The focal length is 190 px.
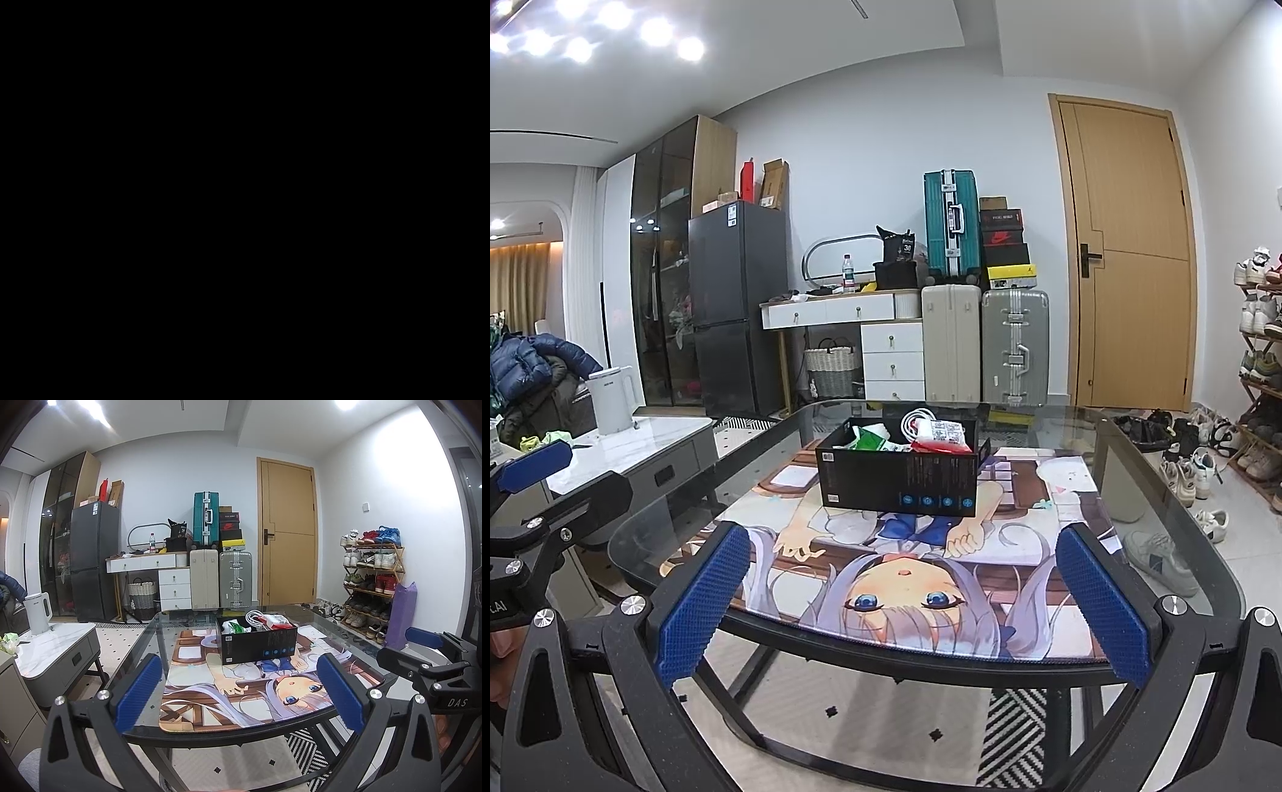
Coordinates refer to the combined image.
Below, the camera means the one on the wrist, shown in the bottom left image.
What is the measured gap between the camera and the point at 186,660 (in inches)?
15.82

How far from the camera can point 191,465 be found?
1.975 m

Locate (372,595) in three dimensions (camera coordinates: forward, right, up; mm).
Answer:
(1570, 1374, 58)

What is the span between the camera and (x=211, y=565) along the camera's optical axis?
188.3cm

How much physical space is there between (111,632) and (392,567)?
266.8 cm

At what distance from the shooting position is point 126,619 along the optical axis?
1.933 meters

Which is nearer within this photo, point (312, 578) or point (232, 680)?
point (232, 680)

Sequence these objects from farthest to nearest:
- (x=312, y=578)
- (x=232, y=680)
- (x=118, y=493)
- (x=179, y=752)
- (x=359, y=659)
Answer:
(x=312, y=578) > (x=118, y=493) > (x=179, y=752) > (x=359, y=659) > (x=232, y=680)

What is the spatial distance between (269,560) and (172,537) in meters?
1.312

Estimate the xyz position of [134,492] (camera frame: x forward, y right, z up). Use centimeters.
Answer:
(192.4, -142.7, 146.7)

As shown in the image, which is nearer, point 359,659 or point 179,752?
point 359,659

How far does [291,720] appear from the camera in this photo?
23.0 cm

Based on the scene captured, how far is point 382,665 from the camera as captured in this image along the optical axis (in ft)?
0.379

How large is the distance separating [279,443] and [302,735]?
3.070 metres

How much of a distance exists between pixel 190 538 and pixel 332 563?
1917 millimetres

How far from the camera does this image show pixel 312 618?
72.4 centimetres

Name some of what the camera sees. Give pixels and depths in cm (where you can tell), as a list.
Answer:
- coiled white cable (254, 618)
- red-white pouch (275, 622): 40.2 cm
- glass table (169, 638)
- green packet (233, 627): 43.5 cm

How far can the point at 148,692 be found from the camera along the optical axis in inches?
3.39
